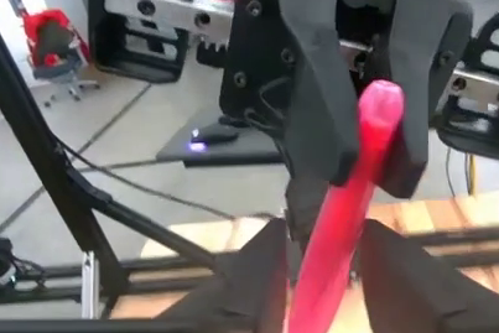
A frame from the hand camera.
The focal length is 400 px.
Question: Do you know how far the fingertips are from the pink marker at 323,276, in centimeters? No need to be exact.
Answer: 1 centimeter.

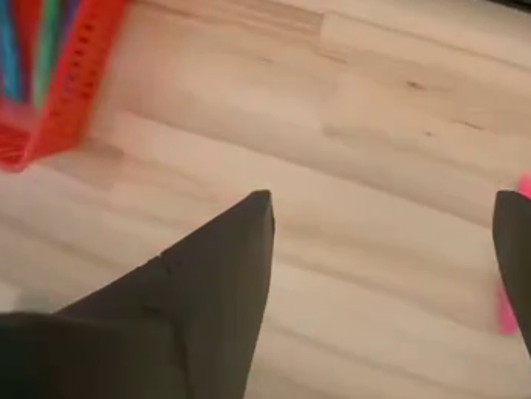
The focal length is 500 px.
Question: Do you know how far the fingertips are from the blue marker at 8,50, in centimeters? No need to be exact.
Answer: 30 centimeters.

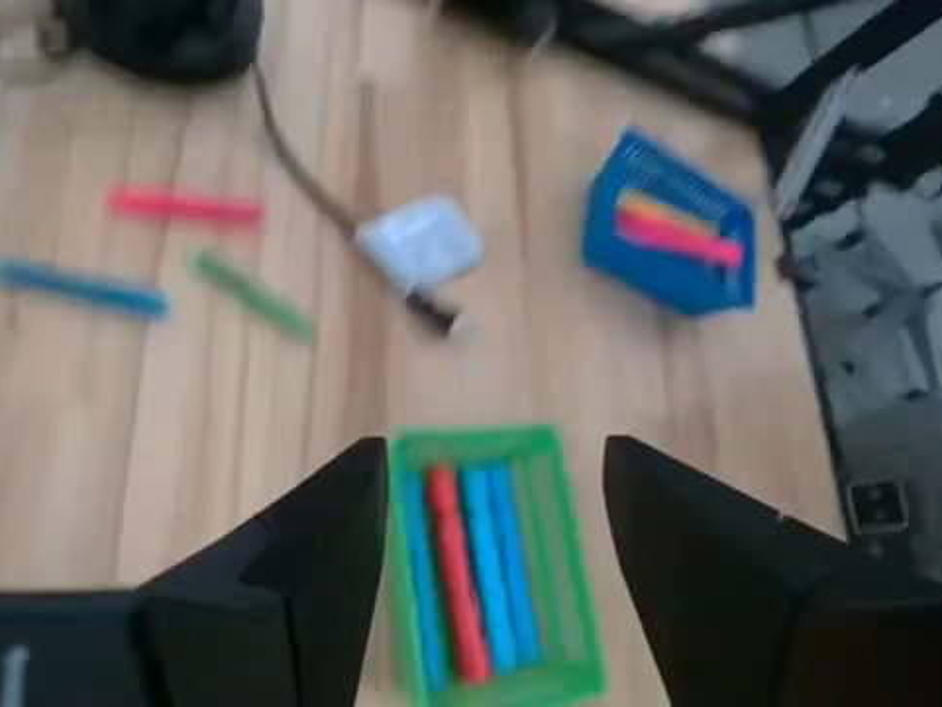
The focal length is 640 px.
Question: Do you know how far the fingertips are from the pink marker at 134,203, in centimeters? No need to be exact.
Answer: 34 centimeters.

